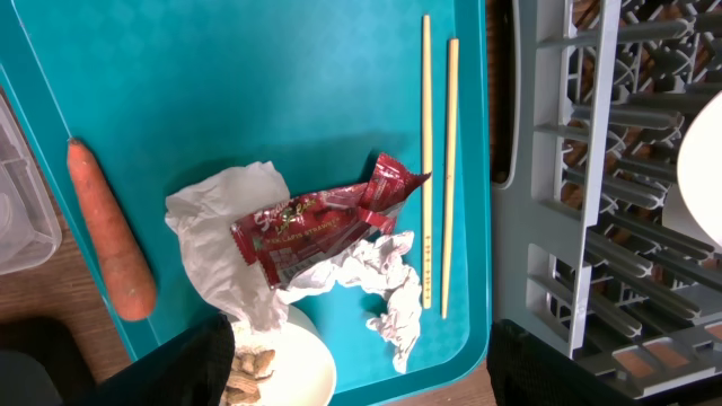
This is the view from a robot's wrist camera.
Input: Give three numbers, x, y, z, in centimetres: the position of the white tissue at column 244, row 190 relative to the camera, with axes x right, y up, z forward.
Output: (-8.3, 1.0, 25.6)
Input: Estimate the camera-relative 3D coordinates of the shiny red snack wrapper. Units: centimetres. Axes: x right, y up, z forward.
Output: (-4.5, -2.0, 25.3)
Input: Tell me the coordinates of the carrot in the camera's frame of reference, where the axes are x right, y up, z forward, in centimetres.
Output: (-16.1, -4.2, 24.7)
